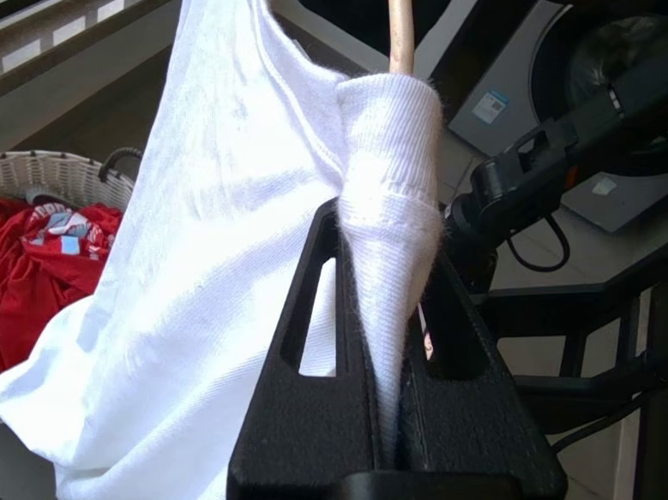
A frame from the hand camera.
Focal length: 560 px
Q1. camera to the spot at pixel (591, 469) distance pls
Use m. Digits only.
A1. 1.274

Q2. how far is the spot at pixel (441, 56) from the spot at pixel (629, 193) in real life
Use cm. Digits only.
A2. 68.9

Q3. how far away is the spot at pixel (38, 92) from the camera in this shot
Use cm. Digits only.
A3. 100.9

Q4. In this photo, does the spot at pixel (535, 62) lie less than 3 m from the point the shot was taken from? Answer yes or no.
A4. yes

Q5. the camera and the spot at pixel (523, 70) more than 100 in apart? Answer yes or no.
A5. no

